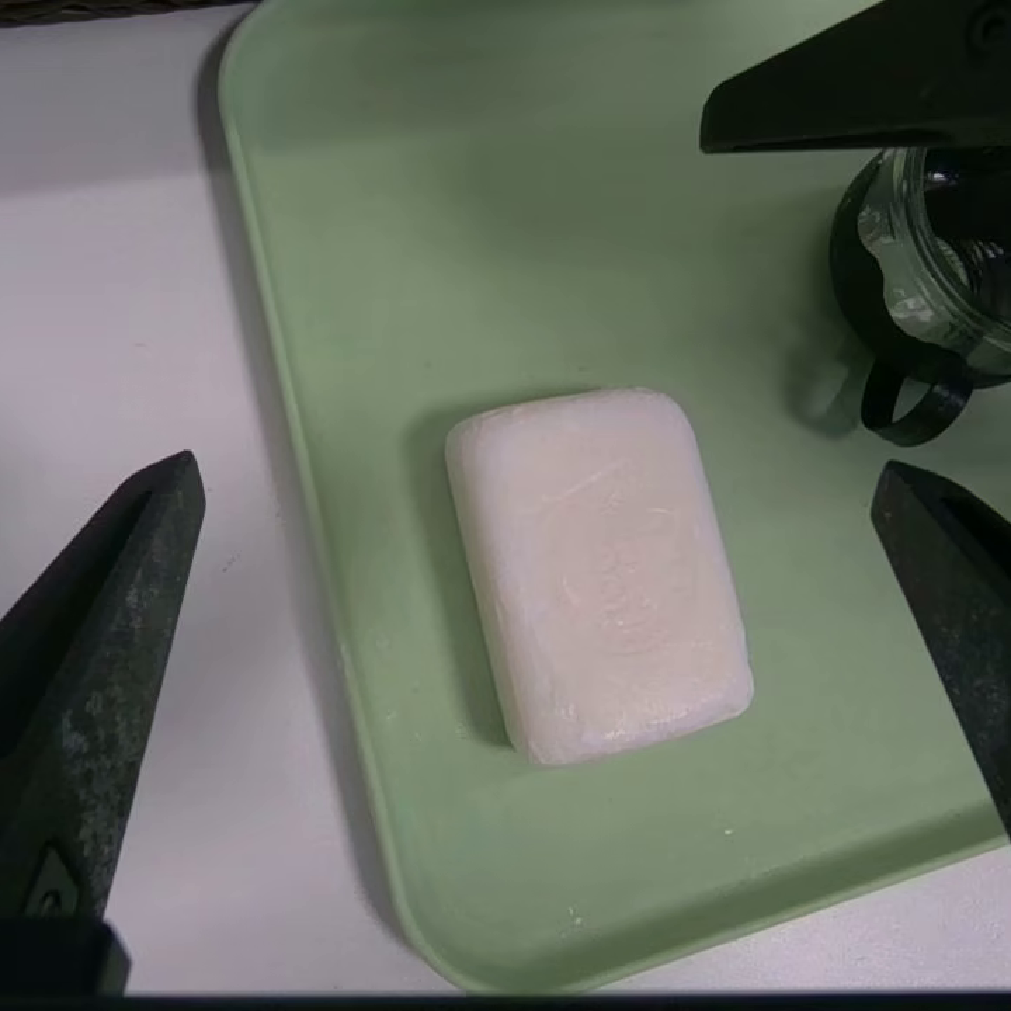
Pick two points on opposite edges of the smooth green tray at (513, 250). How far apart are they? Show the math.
Physical span ≈ 15.7 cm
Edges: (310, 513), (849, 423)
Apparent span = √((849 − 310)² + (513 − 423)²) = 546 px
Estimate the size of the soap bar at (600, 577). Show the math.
Physical span ≈ 8.5 cm
Edges: (559, 398), (640, 746)
Apparent span = √((640 − 559)² + (746 − 398)²) = 357 px
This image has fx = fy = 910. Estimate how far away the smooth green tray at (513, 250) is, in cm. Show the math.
Depth = focal length × physical span / apparent span = 910 × 15.7 / 546 = 26.2 cm
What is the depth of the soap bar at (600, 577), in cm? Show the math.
Depth = focal length × physical span / apparent span = 910 × 8.5 / 357 = 21.7 cm
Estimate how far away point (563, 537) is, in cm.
21.4
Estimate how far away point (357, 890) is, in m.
0.22
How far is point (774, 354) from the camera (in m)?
0.26
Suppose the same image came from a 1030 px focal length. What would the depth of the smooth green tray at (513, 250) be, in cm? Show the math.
Depth = focal length × physical span / apparent span = 1030 × 15.7 / 546 = 29.6 cm
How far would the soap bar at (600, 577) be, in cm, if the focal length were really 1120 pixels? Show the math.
Depth = focal length × physical span / apparent span = 1120 × 8.5 / 357 = 26.7 cm
